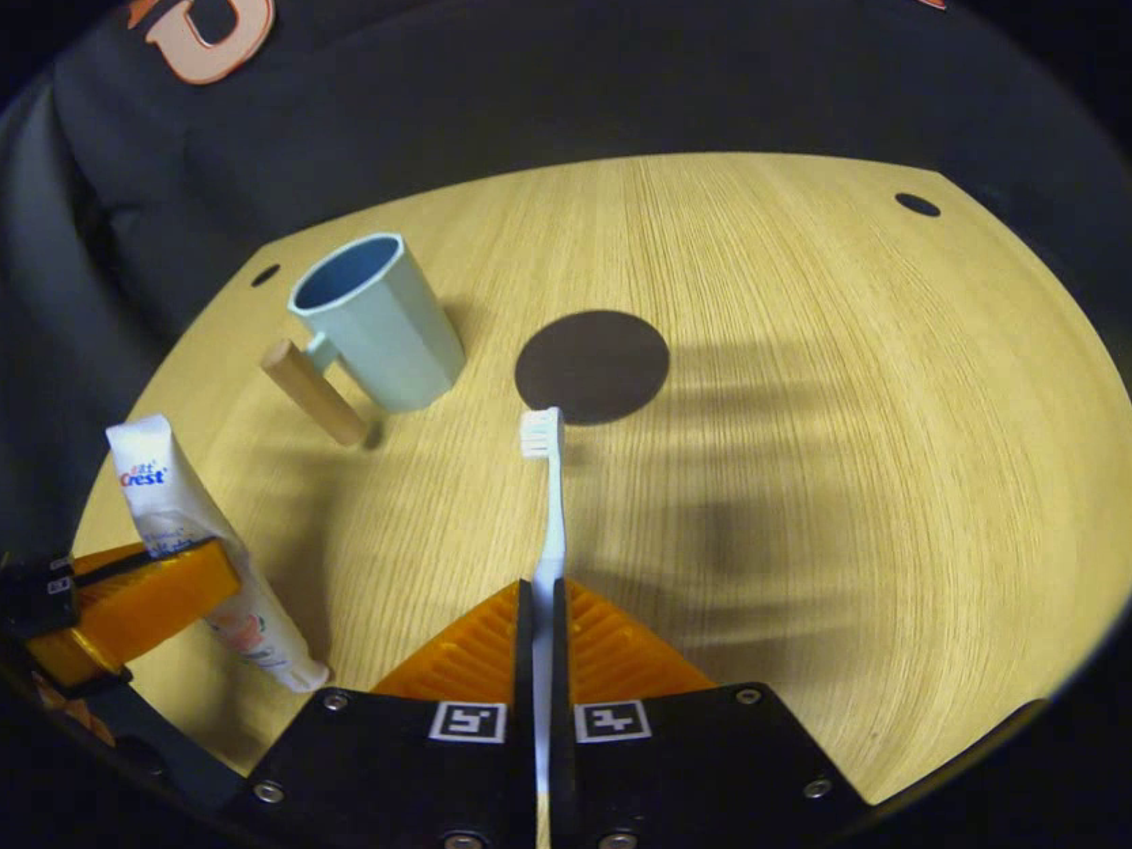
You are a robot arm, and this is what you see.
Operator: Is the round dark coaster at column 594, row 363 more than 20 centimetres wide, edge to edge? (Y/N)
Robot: N
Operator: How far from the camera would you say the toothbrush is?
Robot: Roughly 19 centimetres
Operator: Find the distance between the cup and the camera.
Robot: Roughly 20 centimetres
